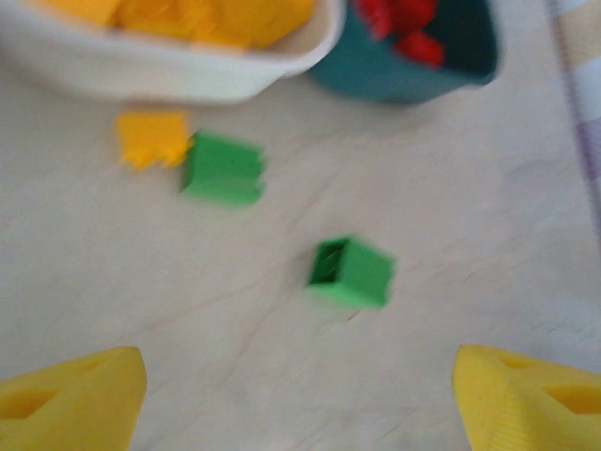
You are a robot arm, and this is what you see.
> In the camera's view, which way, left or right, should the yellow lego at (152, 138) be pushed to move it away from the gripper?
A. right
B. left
B
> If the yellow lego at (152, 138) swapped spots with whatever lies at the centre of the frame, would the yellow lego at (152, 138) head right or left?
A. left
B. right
B
